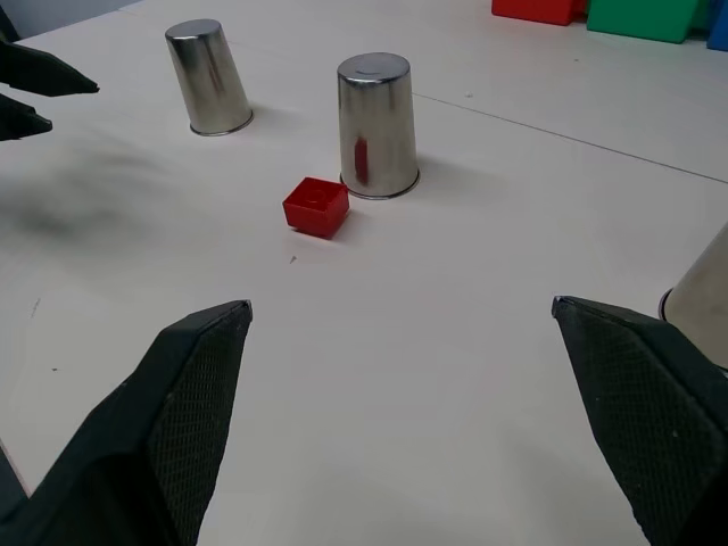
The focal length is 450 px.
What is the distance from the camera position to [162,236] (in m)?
0.303

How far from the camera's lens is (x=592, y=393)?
8.8cm

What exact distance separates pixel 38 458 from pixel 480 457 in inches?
7.74

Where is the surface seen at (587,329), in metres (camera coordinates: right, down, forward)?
(0.046, 0.011, 0.090)

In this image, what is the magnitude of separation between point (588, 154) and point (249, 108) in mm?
292

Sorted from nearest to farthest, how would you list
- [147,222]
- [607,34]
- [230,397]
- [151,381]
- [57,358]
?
1. [151,381]
2. [230,397]
3. [57,358]
4. [147,222]
5. [607,34]

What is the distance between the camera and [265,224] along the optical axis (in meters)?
0.303

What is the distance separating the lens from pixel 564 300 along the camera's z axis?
101mm

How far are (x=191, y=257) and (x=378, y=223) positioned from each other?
122 mm

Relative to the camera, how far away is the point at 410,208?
30.4 centimetres

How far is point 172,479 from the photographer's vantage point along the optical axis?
0.204 ft

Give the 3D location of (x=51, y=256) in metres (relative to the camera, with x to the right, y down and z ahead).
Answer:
(-0.205, -0.011, 0.298)

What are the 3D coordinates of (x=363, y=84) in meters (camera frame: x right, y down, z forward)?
(0.003, -0.112, 0.265)

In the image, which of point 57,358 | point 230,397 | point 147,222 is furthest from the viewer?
point 147,222

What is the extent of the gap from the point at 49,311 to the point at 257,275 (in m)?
0.125

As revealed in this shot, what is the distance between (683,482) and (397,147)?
0.853 ft

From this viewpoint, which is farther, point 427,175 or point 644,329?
point 427,175

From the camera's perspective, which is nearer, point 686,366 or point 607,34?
point 686,366

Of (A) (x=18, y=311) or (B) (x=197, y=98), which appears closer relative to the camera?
(A) (x=18, y=311)

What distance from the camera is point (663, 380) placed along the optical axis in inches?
2.62

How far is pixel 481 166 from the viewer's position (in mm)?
332

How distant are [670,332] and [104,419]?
89mm

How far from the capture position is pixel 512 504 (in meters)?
0.150
